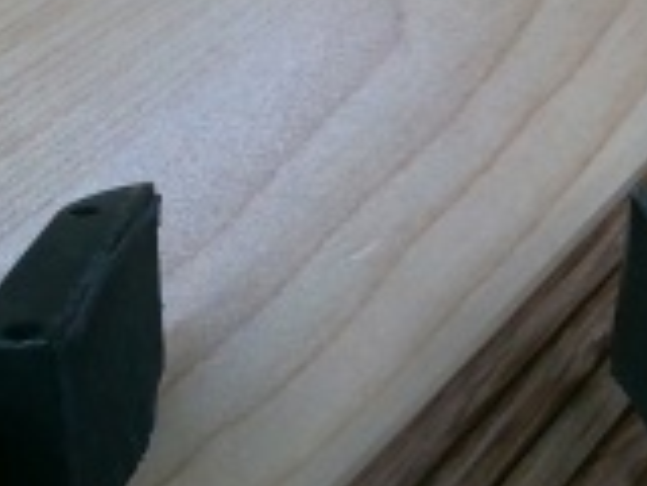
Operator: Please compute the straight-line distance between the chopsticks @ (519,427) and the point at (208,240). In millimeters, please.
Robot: 47
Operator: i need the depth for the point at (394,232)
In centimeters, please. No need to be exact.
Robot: 12
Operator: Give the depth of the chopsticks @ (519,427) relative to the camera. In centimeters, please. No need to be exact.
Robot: 11
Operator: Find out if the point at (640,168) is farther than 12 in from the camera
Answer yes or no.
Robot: No
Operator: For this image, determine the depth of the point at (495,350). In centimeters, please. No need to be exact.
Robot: 12
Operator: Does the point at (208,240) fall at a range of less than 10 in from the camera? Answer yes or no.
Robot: Yes
